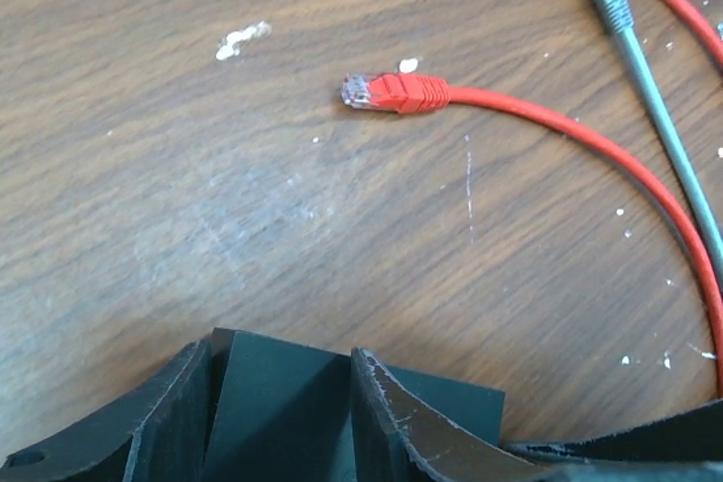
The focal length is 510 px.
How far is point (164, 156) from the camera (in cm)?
16.9
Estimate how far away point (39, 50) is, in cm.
15.9
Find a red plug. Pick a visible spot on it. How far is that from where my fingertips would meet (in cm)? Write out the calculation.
Where the fingertips would meet: at (284, 359), depth ~ 14.8 cm
Red plug: at (401, 93), depth ~ 19.2 cm
Ahead = object depth - fingertip depth = 19.2 - 14.8 = 4.4 cm
Right of the fingertips ~ 4.2 cm
Down from the fingertips ~ -9.3 cm
Distance = sqrt(ahead**2 + right**2 + down**2) = sqrt(4.4**2 + 4.2**2 + (-9.3)**2) = 11.1 cm
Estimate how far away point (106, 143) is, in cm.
16.3
